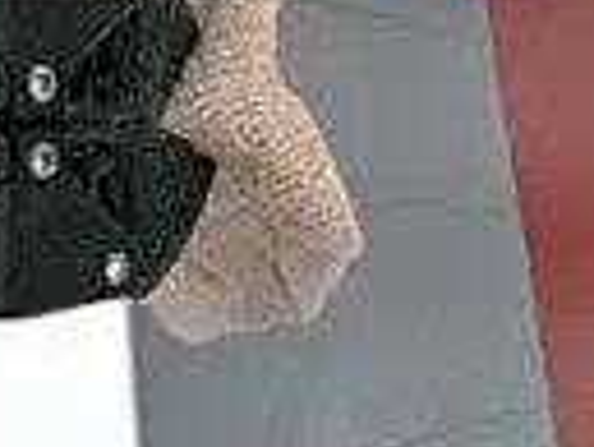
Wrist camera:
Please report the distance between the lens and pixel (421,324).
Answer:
1.94 metres
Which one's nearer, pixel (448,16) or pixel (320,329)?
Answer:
Pixel (320,329)
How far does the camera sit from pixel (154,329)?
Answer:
1.54 metres
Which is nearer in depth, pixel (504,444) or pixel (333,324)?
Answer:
Pixel (333,324)
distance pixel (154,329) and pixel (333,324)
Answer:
0.36 metres
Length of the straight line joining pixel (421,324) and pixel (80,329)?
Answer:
1.47 metres
